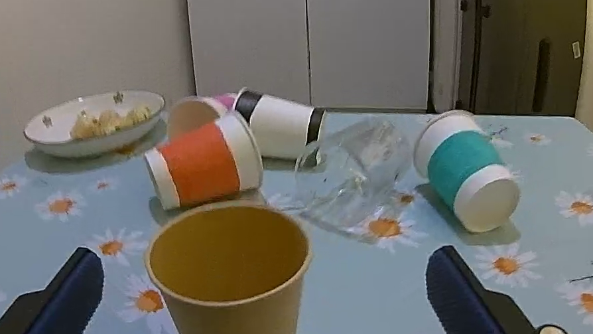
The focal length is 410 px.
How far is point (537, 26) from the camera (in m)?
0.967
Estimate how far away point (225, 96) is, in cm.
45.1
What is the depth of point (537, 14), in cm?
95.3
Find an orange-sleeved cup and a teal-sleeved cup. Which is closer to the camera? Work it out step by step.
Orange-sleeved cup: pixel (217, 159), depth ≈ 34.7 cm
Teal-sleeved cup: pixel (456, 157), depth ≈ 30.3 cm
Comparison: 30.3 < 34.7
Closer to the camera: teal-sleeved cup
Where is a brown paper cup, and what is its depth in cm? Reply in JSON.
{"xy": [227, 267], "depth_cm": 20.3}
